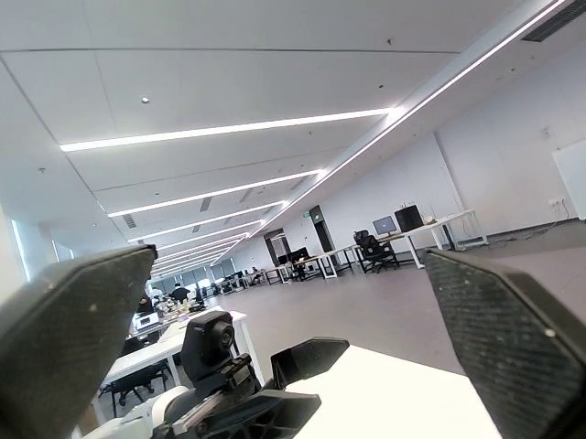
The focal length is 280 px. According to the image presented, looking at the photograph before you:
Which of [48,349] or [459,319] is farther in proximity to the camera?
[459,319]

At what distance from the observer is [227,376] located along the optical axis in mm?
204

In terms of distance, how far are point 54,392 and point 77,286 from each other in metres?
0.02

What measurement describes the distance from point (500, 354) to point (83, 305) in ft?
0.30

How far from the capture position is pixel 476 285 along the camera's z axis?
0.223 feet

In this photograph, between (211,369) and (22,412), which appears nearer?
(22,412)

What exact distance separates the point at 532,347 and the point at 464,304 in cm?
2.2

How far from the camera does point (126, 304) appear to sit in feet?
0.26

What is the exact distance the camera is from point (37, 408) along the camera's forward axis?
48 millimetres

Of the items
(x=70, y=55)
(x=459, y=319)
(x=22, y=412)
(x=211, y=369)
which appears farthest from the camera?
(x=70, y=55)

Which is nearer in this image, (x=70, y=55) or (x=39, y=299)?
(x=39, y=299)

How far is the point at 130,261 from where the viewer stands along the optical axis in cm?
8.1

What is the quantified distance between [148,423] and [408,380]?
54.1 cm

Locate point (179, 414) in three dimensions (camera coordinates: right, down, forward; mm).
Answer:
(-85, 136, 210)

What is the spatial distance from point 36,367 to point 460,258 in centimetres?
9.7

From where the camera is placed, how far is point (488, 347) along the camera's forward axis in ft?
0.21

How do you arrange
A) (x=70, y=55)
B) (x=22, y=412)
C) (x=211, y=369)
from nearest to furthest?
(x=22, y=412), (x=211, y=369), (x=70, y=55)

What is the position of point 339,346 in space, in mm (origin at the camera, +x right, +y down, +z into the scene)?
(40, 93, 234)

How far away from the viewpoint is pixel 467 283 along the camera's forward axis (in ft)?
0.24

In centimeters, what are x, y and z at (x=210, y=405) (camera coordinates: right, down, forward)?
(-5.7, 11.8, 19.3)

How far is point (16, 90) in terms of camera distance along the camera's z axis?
1.84 m

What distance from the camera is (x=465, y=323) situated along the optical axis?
7.4cm
